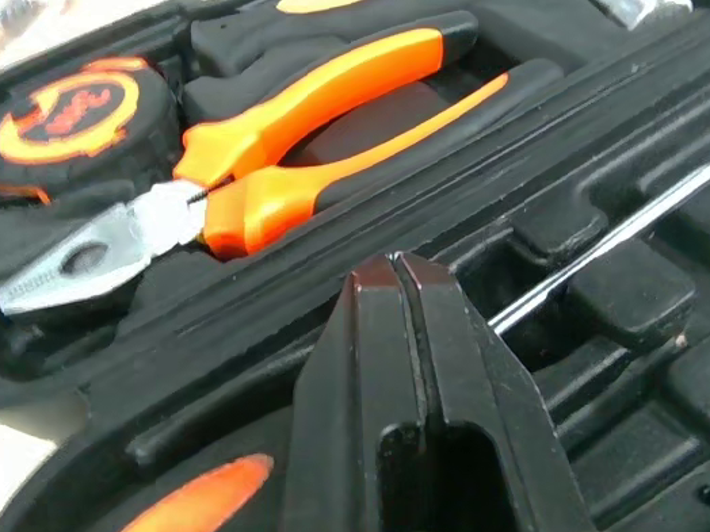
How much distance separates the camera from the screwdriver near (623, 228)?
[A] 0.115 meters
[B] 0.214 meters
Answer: [A] 0.115 meters
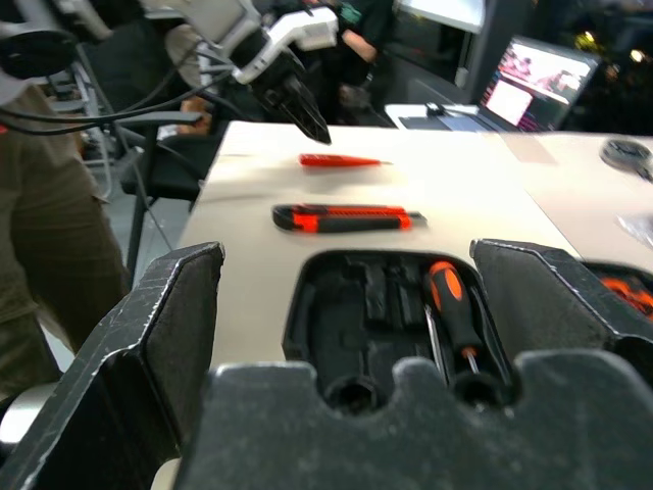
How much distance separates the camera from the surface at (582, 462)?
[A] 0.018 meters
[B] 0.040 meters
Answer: [B] 0.040 meters
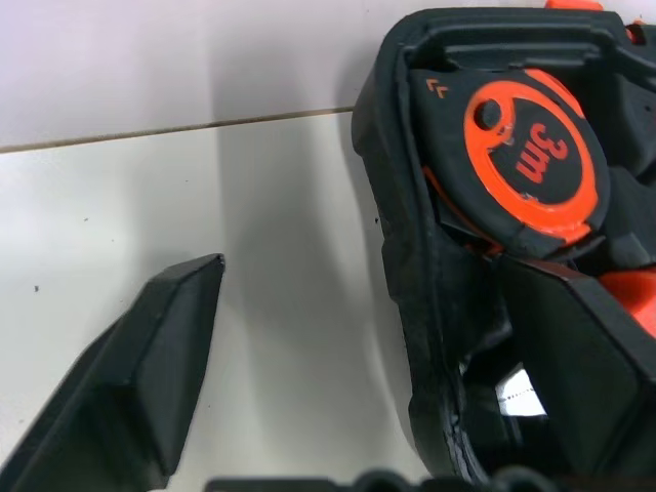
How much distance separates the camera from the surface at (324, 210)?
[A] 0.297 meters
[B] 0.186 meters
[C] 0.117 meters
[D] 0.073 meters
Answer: [C] 0.117 meters
